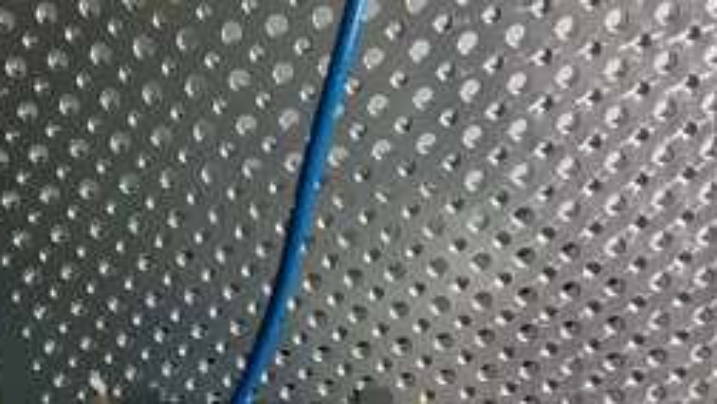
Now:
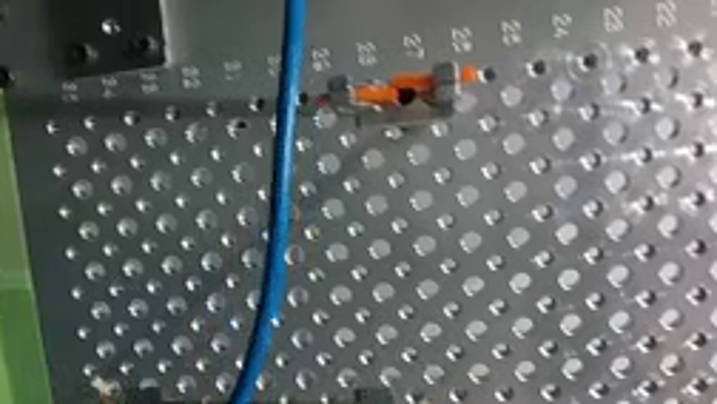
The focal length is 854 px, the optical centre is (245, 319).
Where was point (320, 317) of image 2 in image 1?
[211, 65]
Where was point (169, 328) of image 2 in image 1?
[52, 91]
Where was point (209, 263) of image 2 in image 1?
[86, 13]
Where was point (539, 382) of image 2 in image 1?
[436, 114]
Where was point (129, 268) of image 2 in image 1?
[0, 27]
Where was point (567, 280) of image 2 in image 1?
[461, 0]
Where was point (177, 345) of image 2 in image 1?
[64, 110]
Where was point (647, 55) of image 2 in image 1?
out of view
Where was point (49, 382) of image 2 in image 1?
out of view
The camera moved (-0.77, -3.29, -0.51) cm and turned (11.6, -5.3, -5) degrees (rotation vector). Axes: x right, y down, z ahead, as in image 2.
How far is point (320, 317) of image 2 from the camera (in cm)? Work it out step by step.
Same point in image 1: (211, 65)
Lens distortion: small
With the camera's turn undone = (211, 65) rotated by (-11.6, 5.3, 5) degrees = (304, 246)
Shift in y = 246 - 317 = -71 px
Pixels from centre = 246 - 319 = -73 px
Depth = (focal length × move down - pixels from centre × move ahead) / shift = (854 × (-3.29) - (-73) × (-0.51)) / (-71) = (-2809.66 - 37.23) / (-71) = -2846.89 / (-71) = 40.1 cm
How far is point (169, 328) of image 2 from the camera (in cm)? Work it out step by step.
Same point in image 1: (52, 91)
Lens distortion: small
With the camera's turn undone = (52, 91) rotated by (-11.6, 5.3, 5) degrees = (151, 259)
Shift in y = 259 - 328 = -69 px
Pixels from centre = 259 - 319 = -60 px
Depth = (focal length × move down - pixels from centre × move ahead) / shift = (854 × (-3.29) - (-60) × (-0.51)) / (-69) = (-2809.66 - 30.6) / (-69) = -2840.26 / (-69) = 41.2 cm
